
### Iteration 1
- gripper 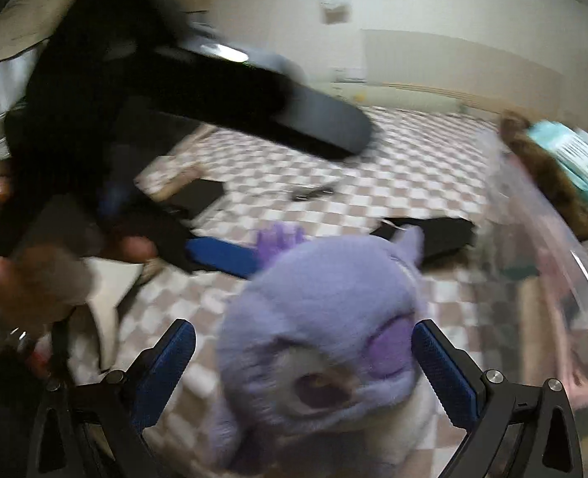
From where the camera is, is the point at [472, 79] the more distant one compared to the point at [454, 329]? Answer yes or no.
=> Yes.
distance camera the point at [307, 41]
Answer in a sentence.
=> Measured from the camera, the point at [307, 41] is 1045 mm away.

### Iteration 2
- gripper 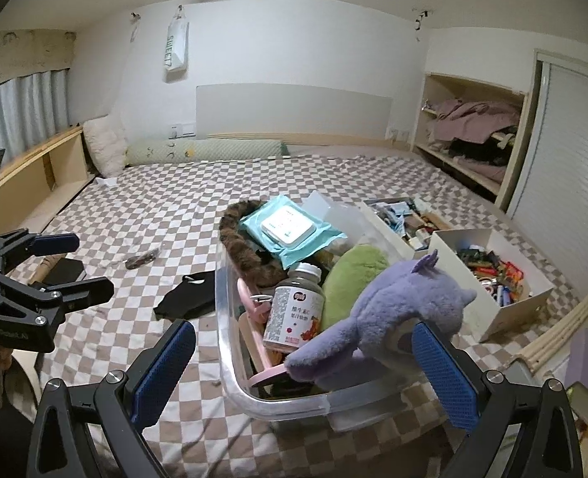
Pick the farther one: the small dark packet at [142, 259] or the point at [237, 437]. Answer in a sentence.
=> Comparing the small dark packet at [142, 259] with the point at [237, 437], the object at greater depth is the small dark packet at [142, 259].
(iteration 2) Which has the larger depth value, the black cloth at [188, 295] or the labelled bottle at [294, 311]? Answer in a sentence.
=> Depth comparison of the black cloth at [188, 295] and the labelled bottle at [294, 311]: the farther is the black cloth.
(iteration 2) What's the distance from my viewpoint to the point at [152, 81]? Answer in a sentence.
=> The estimated depth of the point at [152, 81] from the camera is 1069 mm.
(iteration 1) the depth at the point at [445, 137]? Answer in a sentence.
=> The point at [445, 137] sits 697 mm from the camera.
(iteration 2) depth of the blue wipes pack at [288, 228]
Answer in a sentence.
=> The z-distance from the camera to the blue wipes pack at [288, 228] is 382 mm.
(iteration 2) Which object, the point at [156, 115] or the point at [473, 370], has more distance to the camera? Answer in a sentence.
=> Comparing the point at [473, 370] and the point at [156, 115], the more distant object is the point at [156, 115].
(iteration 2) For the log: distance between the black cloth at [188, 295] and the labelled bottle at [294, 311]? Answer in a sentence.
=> The actual distance between the black cloth at [188, 295] and the labelled bottle at [294, 311] is close to 321 mm.
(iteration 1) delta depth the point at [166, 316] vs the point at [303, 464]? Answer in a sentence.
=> Seen from the camera, the point at [166, 316] lies further off than the point at [303, 464] by about 153 mm.
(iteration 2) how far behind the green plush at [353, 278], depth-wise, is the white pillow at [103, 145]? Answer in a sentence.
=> The distance from the camera to the white pillow at [103, 145] minus the distance to the green plush at [353, 278] comes out to 624 mm.
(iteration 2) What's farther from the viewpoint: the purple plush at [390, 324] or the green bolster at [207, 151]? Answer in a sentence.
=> Looking at the purple plush at [390, 324] and the green bolster at [207, 151], the one further back is the green bolster.
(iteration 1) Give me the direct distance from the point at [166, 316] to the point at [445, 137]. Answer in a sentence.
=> The Euclidean distance from the point at [166, 316] to the point at [445, 137] measures 898 mm.
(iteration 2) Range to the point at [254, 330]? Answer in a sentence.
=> The camera depth at the point at [254, 330] is 330 mm.
